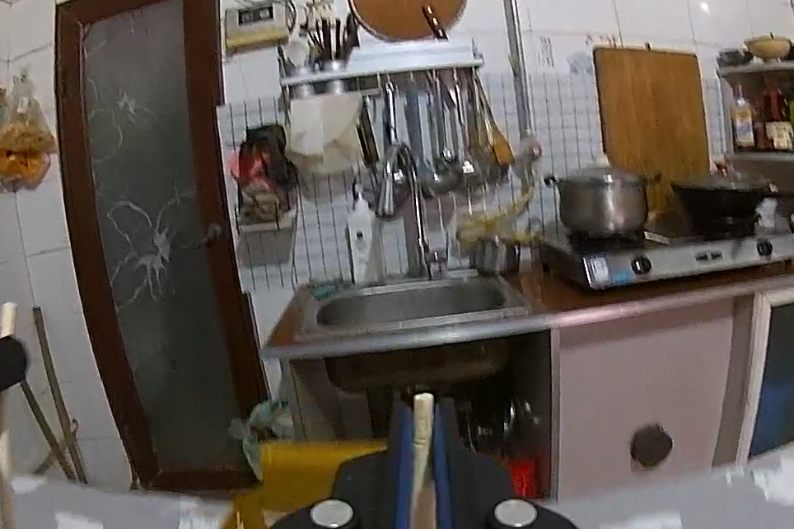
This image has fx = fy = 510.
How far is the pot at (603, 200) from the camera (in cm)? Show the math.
Real size ≈ 17.5 cm
Edge pixels: (601, 166), (601, 236)
Size in the image = 236 - 166 = 70 px
Depth = focal length · real size / size in the image = 510 · 17.5 / 70 = 127.5 cm
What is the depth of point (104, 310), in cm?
154.1
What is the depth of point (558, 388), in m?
1.106
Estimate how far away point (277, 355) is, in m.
0.997
